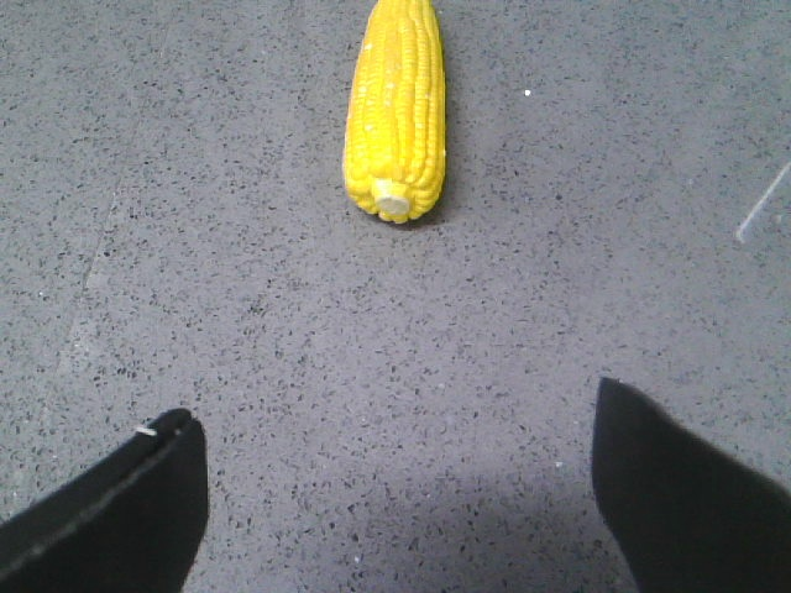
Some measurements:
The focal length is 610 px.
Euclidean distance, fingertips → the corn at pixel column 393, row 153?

Around 19.0 cm to the corn at pixel column 393, row 153.

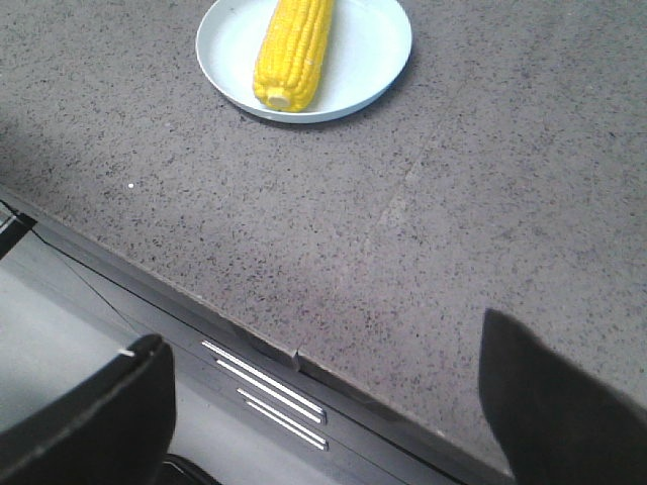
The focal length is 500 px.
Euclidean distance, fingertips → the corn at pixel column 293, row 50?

Around 31.3 cm to the corn at pixel column 293, row 50.

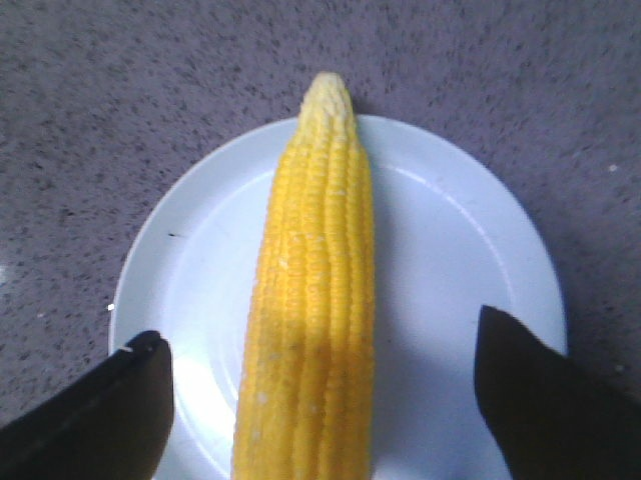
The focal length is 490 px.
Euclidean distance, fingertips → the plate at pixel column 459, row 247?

Around 11.5 cm to the plate at pixel column 459, row 247.

